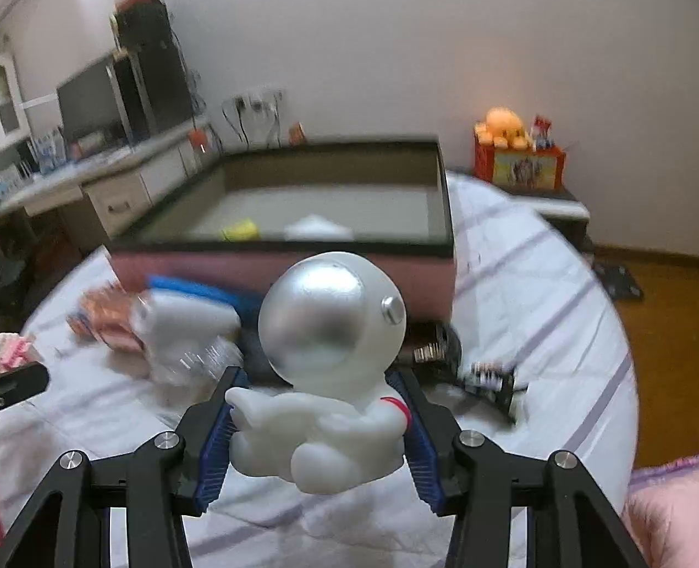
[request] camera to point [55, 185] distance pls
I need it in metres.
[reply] 0.905 metres
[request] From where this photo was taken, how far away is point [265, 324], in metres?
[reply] 0.103 metres
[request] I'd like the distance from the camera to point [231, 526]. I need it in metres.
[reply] 0.113 metres
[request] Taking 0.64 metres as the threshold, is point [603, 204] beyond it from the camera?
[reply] Yes
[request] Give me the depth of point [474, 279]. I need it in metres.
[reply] 0.234 metres
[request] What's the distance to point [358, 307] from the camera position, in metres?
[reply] 0.098 metres
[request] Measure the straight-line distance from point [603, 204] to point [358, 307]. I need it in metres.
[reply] 1.667 metres
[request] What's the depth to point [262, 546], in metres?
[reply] 0.106 metres
